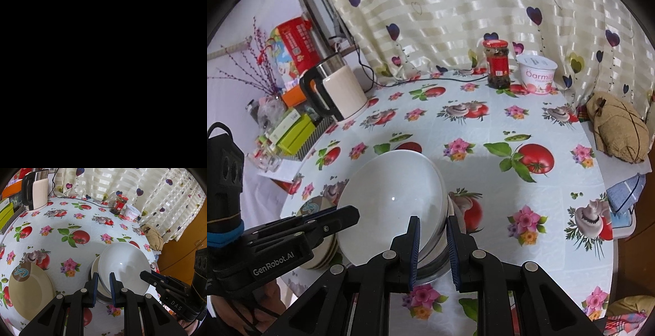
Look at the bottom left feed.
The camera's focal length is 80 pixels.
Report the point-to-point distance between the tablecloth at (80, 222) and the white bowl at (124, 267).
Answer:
approx 261 millimetres
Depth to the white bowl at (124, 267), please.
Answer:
Roughly 171 millimetres from the viewpoint.
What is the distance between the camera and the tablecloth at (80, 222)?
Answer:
310 millimetres.
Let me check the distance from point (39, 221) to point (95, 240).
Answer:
Around 269 millimetres, point to point.
